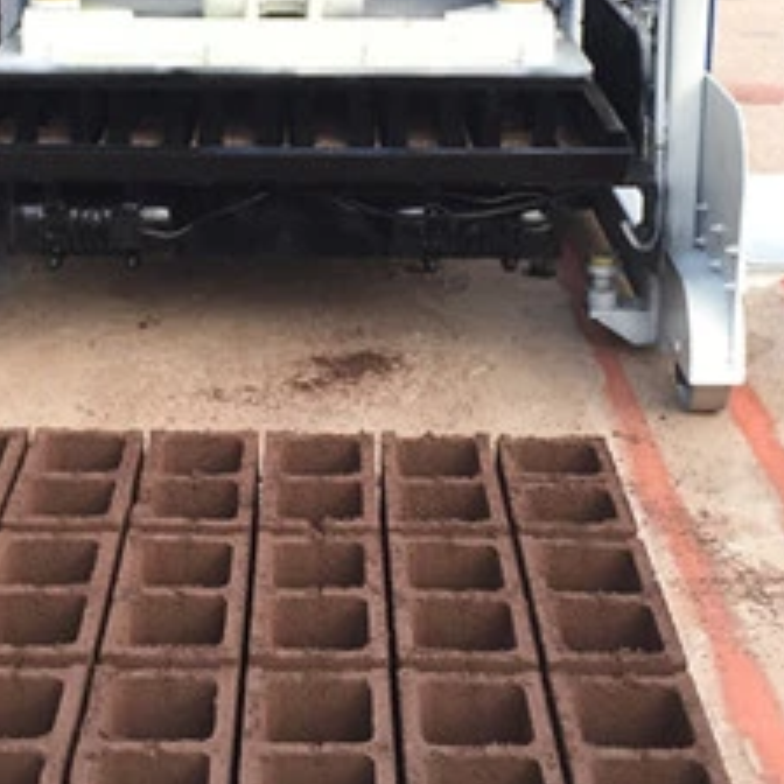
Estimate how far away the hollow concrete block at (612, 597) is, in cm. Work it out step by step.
Opposite edges: (520, 540), (682, 669)
Real size ≈ 35.7 cm
Apparent size = sqrt((682 - 520)^2 + (669 - 540)^2) = 207 px
Focal length ≈ 1880 px
Distance = focal length * real size / apparent size = 1880 * 35.7 / 207 = 324.2 cm
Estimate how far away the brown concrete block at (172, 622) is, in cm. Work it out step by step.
Opposite edges: (106, 627), (242, 632)
Real size ≈ 23.4 cm
Apparent size = sqrt((242 - 106)^2 + (632 - 627)^2) = 136 px
Distance = focal length * real size / apparent size = 1880 * 23.4 / 136 = 323.5 cm
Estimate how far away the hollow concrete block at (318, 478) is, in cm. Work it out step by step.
Opposite edges: (259, 484), (378, 484)
Real size ≈ 23.3 cm
Apparent size = 378 - 259 = 119 px
Distance = focal length * real size / apparent size = 1880 * 23.3 / 119 = 368.1 cm
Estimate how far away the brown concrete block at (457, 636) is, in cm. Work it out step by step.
Opposite edges: (395, 631), (531, 633)
Real size ≈ 23.4 cm
Apparent size = sqrt((531 - 395)^2 + (633 - 631)^2) = 136 px
Distance = focal length * real size / apparent size = 1880 * 23.4 / 136 = 323.5 cm
